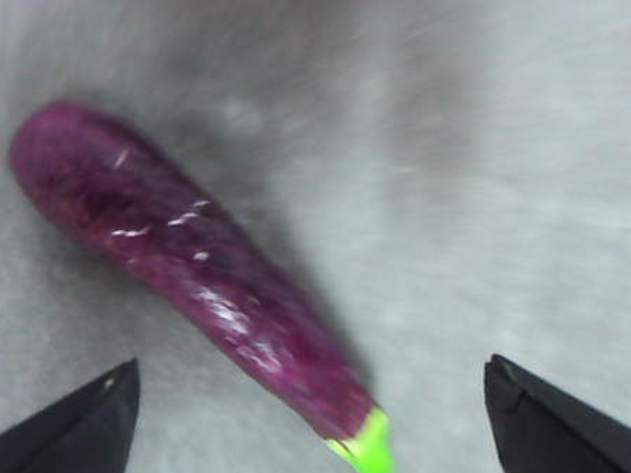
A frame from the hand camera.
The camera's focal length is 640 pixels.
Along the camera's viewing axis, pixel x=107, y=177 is 204 millimeters out.
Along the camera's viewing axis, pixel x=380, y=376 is 266 millimeters out.
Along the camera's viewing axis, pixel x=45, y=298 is 229 millimeters out.
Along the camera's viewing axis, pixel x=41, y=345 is 227 millimeters out.
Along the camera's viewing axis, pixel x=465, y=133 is 285 millimeters out.
